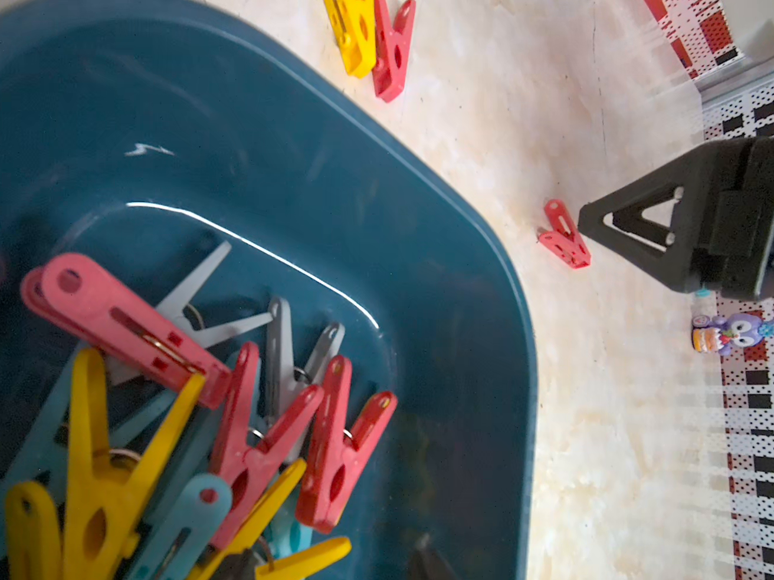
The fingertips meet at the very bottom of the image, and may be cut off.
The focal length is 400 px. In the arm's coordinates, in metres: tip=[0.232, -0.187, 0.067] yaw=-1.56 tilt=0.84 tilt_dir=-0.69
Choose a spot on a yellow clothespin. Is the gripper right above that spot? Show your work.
Yellow clothespin: pixel (360, 26)
Where the gripper would land: (271, 539)
Gap right in the picture ≈ 0.048 m
Gap up in the picture ≈ 0.198 m
Picture right, in the arm's axes = (cos(yaw), sin(yaw)) = (cos(-1.56), sin(-1.56)) = (0.011, -1.000)
Picture up, in the arm's axes = (-sin(yaw), cos(yaw)) = (1.000, 0.011)
Move = gap right · picture right + gap up · picture up = 0.048 · (0.011, -1.000) + 0.198 · (1.000, 0.011) = (0.199, -0.046) m
New position = tip + move = (0.232, -0.187) + (0.199, -0.046) = (0.431, -0.233) m
Distance to move = √(0.199² + (-0.046)²) = 0.204 m
Lined up (within 0.02 m)? 0.204 ≥ 0.02, so no
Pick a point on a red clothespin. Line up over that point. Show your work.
Red clothespin: pixel (336, 458)
Where the gripper would land: (271, 539)
Gap right in the picture ≈ 0.025 m
Gap up in the picture ≈ 0.020 m
Picture right, in the arm's axes = (cos(yaw), sin(yaw)) = (cos(-1.56), sin(-1.56)) = (0.011, -1.000)
Picture up, in the arm's axes = (-sin(yaw), cos(yaw)) = (1.000, 0.011)
Move = gap right · picture right + gap up · picture up = 0.025 · (0.011, -1.000) + 0.020 · (1.000, 0.011) = (0.020, -0.025) m
New position = tip + move = (0.232, -0.187) + (0.020, -0.025) = (0.252, -0.212) m
Distance to move = √(0.020² + (-0.025)²) = 0.032 m
Lined up before the move (within 0.02 m)? 0.032 ≥ 0.02, so no
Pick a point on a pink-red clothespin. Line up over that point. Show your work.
Pink-red clothespin: pixel (560, 240)
Where the gripper would land: (271, 539)
Gap right in the picture ≈ 0.229 m
Gap up in the picture ≈ 0.143 m
Picture right, in the arm's axes = (cos(yaw), sin(yaw)) = (cos(-1.56), sin(-1.56)) = (0.011, -1.000)
Picture up, in the arm's axes = (-sin(yaw), cos(yaw)) = (1.000, 0.011)
Move = gap right · picture right + gap up · picture up = 0.229 · (0.011, -1.000) + 0.143 · (1.000, 0.011) = (0.146, -0.227) m
New position = tip + move = (0.232, -0.187) + (0.146, -0.227) = (0.378, -0.414) m
Distance to move = √(0.146² + (-0.227)²) = 0.270 m
Lined up before the move (within 0.02 m)? 0.270 ≥ 0.02, so no
